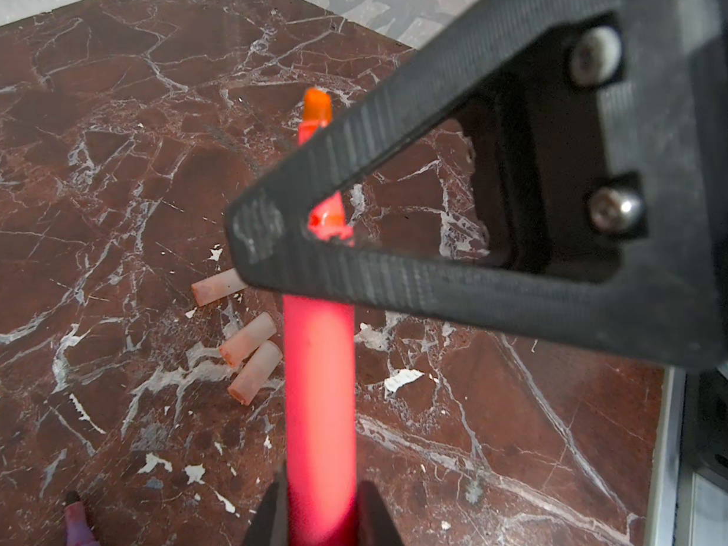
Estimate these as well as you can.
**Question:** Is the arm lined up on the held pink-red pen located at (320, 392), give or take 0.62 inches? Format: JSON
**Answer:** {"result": false}

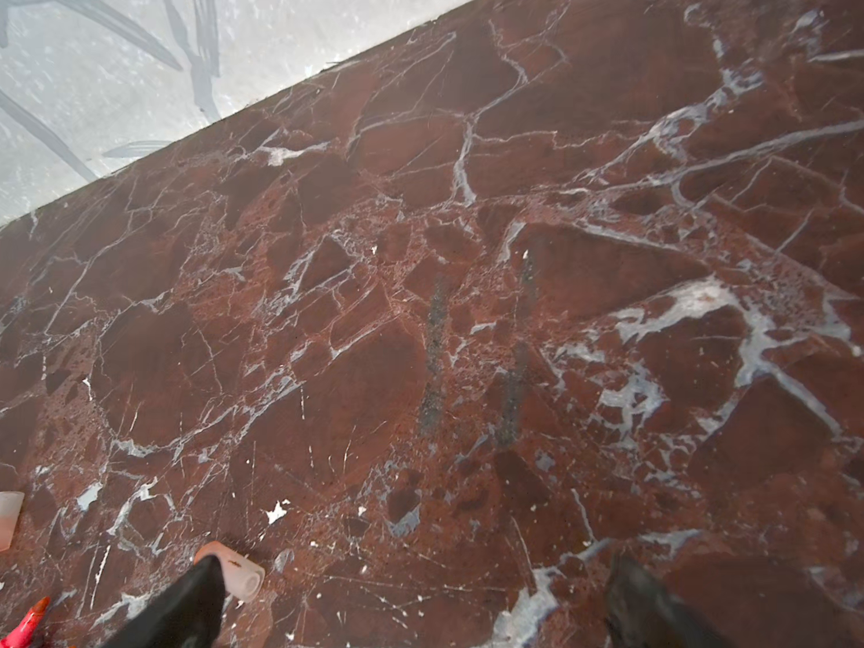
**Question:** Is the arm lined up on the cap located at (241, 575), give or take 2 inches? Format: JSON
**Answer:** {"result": false}

